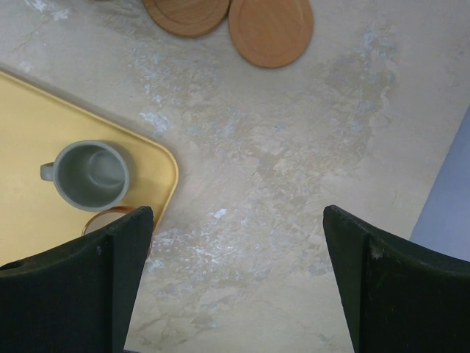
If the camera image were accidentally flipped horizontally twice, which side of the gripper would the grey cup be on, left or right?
Left
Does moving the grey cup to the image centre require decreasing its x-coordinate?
No
